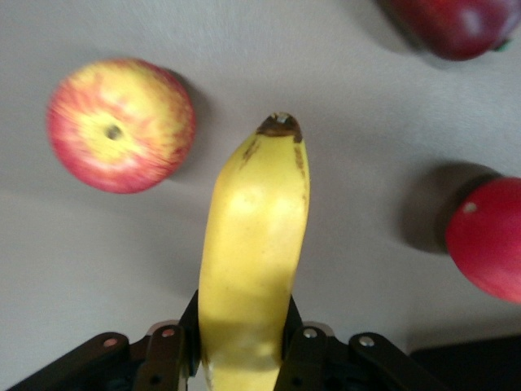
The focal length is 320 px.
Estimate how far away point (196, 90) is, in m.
0.206
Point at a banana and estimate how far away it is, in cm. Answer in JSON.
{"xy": [257, 215], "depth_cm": 10.4}
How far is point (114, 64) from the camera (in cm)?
14.9
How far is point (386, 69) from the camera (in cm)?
19.8
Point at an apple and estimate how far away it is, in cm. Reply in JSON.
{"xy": [122, 116], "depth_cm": 14.9}
